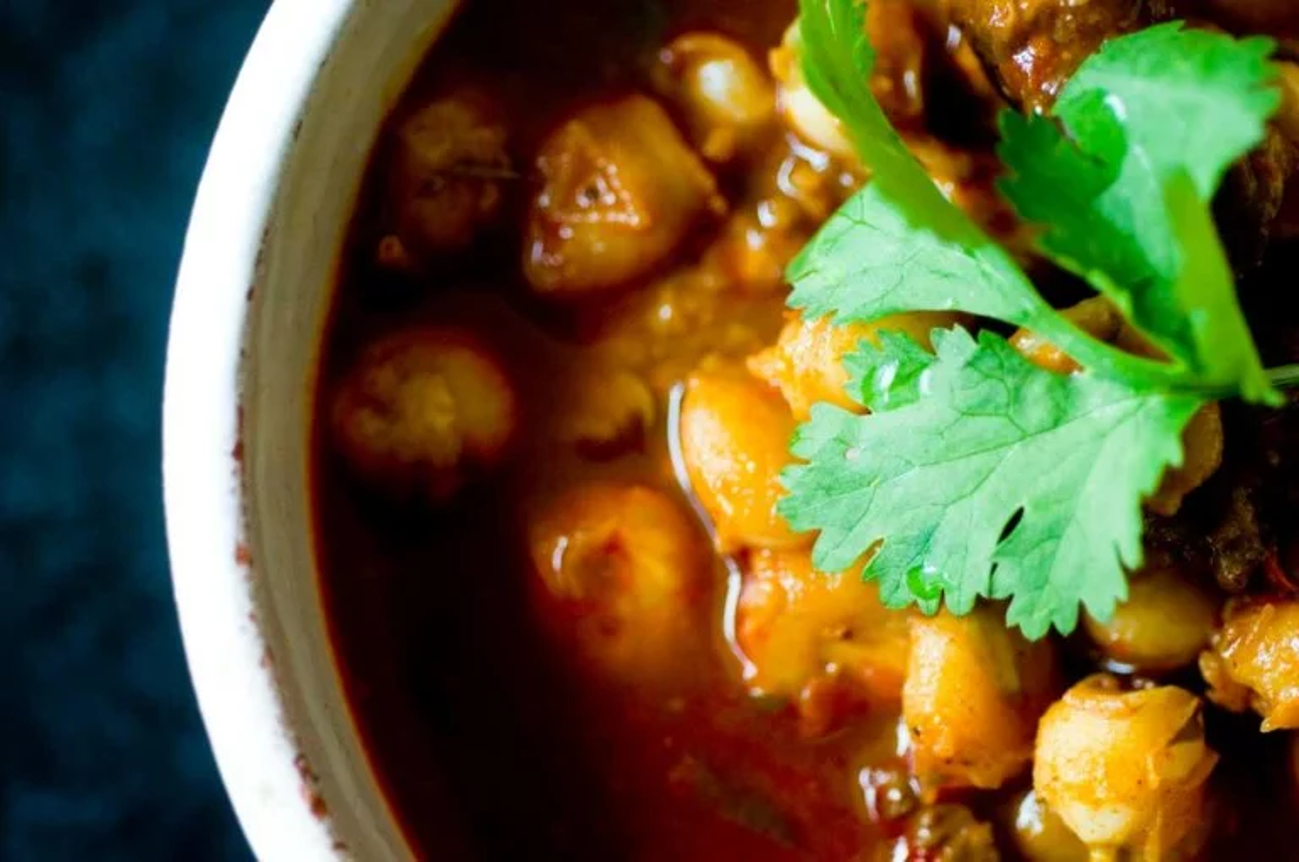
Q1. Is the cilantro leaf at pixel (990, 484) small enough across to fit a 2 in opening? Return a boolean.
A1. True

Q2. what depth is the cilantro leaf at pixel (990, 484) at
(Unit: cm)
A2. 18.1 cm.

